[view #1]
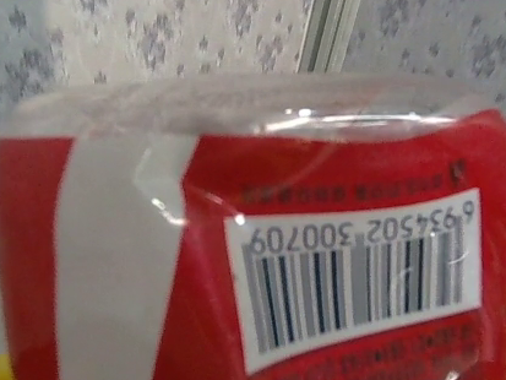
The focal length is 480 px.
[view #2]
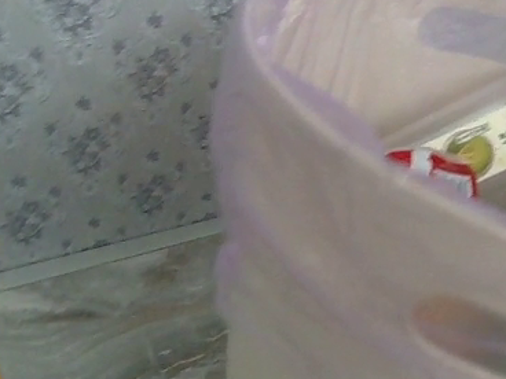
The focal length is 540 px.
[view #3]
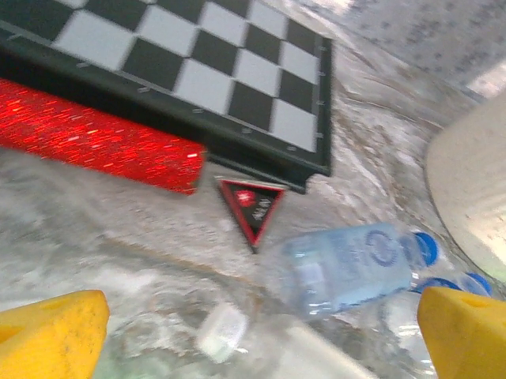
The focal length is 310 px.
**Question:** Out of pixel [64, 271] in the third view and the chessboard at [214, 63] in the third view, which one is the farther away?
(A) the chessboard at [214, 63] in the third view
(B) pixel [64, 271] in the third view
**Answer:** (A)

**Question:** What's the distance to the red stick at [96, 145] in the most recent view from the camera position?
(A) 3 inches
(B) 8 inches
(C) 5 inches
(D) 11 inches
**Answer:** (B)

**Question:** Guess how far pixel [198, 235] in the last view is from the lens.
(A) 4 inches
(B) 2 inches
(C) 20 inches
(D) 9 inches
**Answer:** (D)

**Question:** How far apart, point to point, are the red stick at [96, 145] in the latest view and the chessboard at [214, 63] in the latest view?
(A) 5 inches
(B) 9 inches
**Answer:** (A)

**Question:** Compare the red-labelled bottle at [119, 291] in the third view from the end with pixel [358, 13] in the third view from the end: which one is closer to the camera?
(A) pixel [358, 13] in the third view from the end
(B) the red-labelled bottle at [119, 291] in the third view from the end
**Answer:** (B)

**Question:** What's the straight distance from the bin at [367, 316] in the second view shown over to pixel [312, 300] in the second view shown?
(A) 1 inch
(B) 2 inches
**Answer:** (A)

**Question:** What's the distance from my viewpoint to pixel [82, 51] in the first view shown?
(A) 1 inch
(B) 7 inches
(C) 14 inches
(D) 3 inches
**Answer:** (C)

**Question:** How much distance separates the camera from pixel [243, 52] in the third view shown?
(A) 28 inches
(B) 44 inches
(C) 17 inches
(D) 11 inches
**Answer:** (D)

